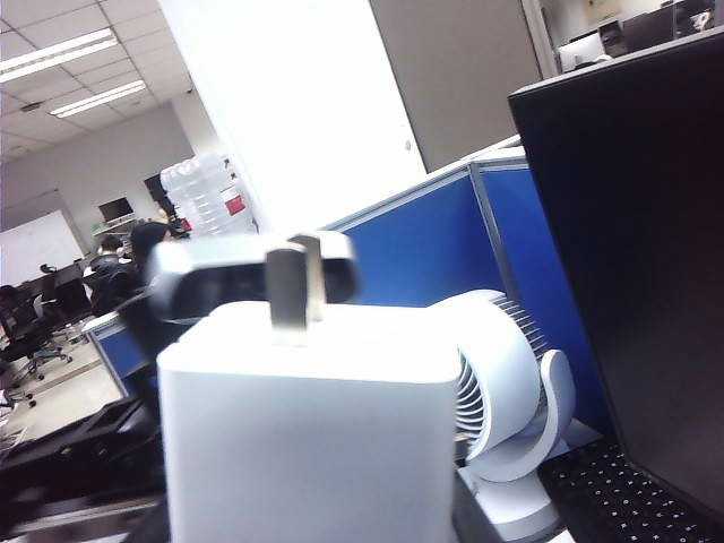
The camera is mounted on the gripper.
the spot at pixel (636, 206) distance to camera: 32.7cm
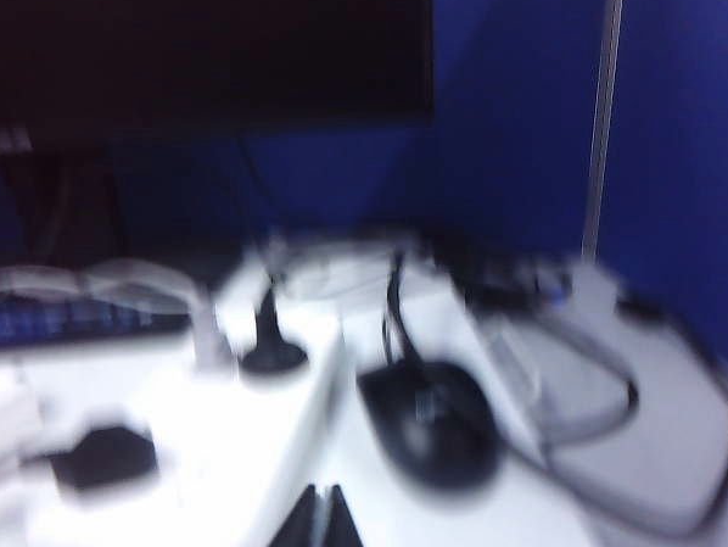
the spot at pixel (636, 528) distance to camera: 29.4cm
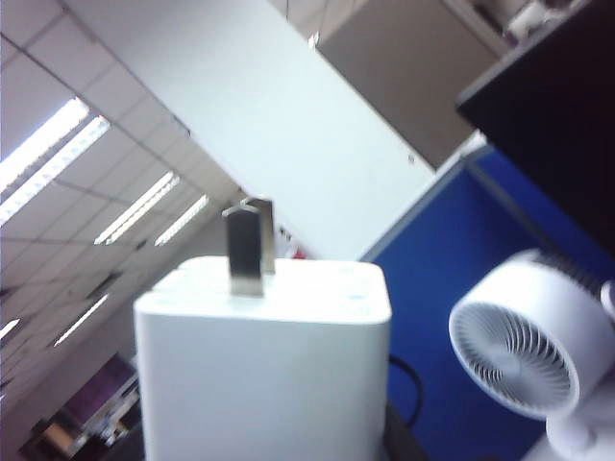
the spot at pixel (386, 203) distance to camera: 174.4cm
